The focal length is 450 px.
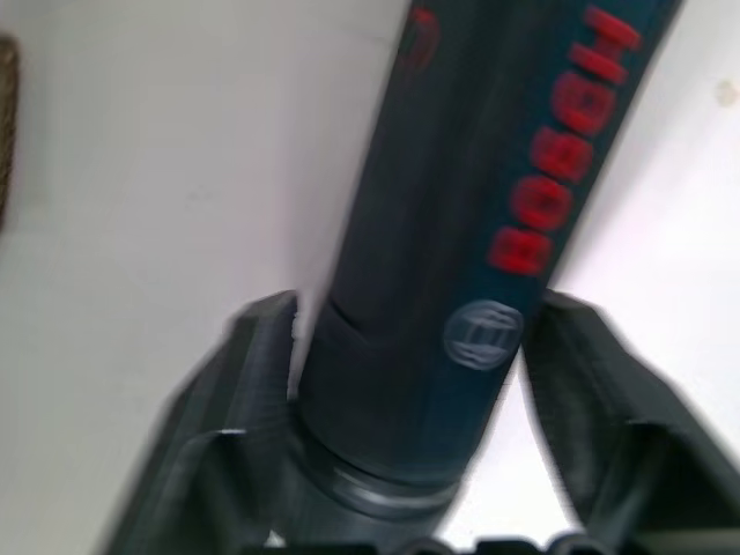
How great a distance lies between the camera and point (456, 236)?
0.220 feet

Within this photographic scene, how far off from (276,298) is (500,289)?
42 mm

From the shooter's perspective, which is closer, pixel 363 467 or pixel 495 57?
pixel 495 57

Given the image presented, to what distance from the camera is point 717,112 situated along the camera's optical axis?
91 millimetres

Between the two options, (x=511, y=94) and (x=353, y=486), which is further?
(x=353, y=486)

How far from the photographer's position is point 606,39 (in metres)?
0.061

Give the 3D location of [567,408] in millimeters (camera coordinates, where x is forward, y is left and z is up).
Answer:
(74, -32, -22)

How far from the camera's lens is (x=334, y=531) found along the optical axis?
0.085 metres

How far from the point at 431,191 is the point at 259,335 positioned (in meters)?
0.037

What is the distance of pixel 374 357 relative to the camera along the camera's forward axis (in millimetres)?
77

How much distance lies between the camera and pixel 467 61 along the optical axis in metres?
0.062

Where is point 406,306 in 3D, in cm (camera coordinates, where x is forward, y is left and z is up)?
(7.2, -0.6, -0.5)

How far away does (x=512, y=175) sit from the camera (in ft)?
0.211

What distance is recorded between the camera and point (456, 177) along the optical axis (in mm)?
65

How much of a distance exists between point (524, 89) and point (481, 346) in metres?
0.039

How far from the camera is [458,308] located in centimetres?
7.1

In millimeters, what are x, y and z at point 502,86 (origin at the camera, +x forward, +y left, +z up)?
(61, -18, 26)

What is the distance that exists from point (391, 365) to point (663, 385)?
0.040 m

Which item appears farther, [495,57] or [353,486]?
[353,486]

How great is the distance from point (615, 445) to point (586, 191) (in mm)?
38

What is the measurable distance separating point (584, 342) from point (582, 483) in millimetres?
22
